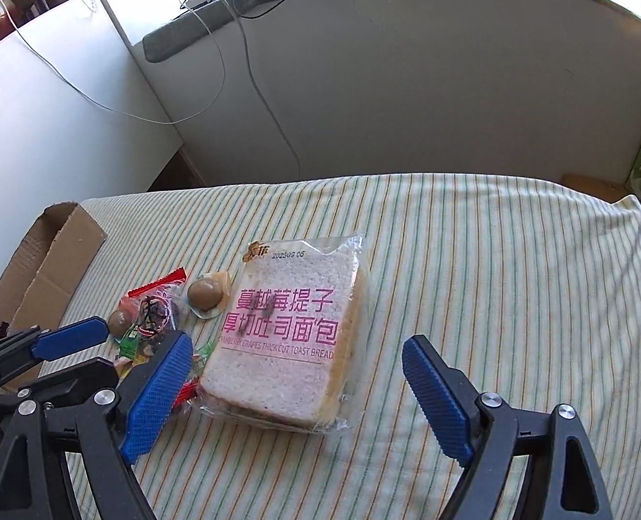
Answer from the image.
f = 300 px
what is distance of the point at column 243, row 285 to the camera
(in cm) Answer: 18.3 centimetres.
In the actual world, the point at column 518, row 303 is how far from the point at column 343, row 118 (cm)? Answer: 49.9 centimetres.
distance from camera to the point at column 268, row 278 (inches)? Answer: 6.9 inches.
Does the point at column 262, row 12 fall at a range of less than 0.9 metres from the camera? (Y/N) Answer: Y.
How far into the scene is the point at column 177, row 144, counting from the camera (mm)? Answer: 694 millimetres.
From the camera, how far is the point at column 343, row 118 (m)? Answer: 0.547 metres.
